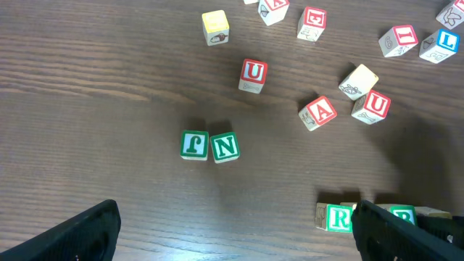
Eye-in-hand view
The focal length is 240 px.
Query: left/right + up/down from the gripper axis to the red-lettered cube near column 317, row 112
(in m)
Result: 0.103 meters right and 0.034 meters down
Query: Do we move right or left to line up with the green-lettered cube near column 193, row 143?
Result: left
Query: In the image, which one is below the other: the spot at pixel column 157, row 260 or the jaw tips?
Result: the spot at pixel column 157, row 260
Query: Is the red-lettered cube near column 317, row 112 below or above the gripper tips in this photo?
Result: above
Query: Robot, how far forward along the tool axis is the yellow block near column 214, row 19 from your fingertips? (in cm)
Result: 26.8 centimeters
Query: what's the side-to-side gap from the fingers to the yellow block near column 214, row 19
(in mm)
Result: 24 millimeters left
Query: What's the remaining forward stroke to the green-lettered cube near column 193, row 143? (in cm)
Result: 16.2 centimeters
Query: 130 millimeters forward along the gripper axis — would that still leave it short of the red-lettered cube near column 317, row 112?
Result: yes
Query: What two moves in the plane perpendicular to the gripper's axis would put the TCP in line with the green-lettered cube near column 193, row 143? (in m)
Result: 0.045 meters left and 0.059 meters down
